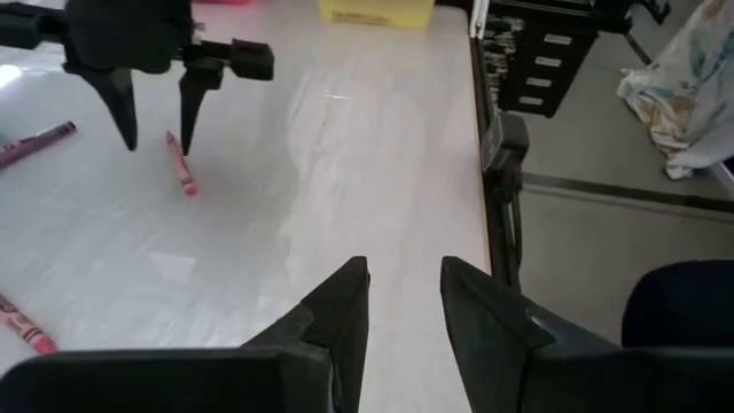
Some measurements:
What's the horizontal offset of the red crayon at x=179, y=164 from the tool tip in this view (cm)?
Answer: 17.8 cm left
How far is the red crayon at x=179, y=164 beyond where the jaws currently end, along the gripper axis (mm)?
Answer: Approx. 220 mm
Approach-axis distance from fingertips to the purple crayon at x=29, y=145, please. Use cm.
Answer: Approx. 21.7 cm
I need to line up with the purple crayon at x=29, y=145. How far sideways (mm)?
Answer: 303 mm left
